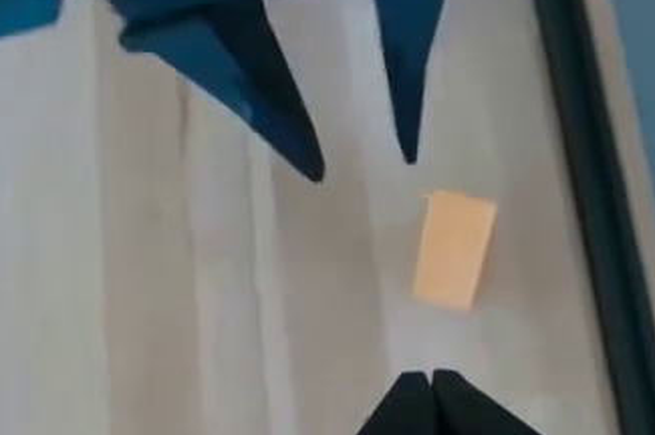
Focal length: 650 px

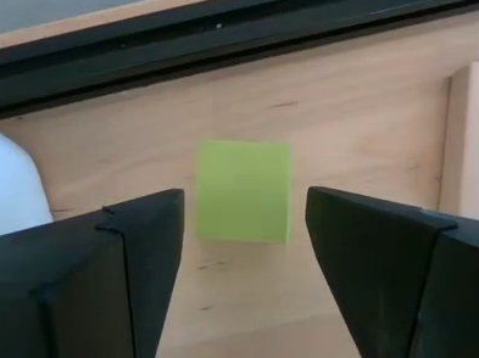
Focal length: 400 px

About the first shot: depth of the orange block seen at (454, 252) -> 319mm
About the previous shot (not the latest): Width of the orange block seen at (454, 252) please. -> 31mm
